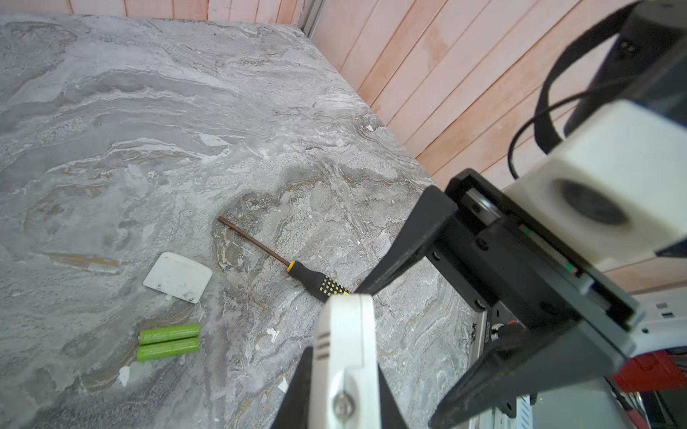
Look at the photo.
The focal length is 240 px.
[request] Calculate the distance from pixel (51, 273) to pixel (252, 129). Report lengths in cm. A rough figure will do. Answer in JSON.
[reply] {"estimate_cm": 27}
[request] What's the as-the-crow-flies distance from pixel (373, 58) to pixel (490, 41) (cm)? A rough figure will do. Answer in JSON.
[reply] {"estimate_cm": 25}
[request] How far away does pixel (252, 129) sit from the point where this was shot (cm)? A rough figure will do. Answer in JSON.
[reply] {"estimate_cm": 37}
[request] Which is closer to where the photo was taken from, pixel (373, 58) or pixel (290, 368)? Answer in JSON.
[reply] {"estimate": "pixel (290, 368)"}
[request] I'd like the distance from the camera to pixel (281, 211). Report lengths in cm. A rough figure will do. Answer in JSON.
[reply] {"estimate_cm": 33}
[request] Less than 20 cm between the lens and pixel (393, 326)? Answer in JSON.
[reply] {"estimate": false}
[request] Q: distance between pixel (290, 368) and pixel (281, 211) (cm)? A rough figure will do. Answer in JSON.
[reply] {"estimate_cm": 18}
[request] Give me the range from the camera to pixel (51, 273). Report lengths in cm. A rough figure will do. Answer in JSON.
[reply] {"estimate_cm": 19}
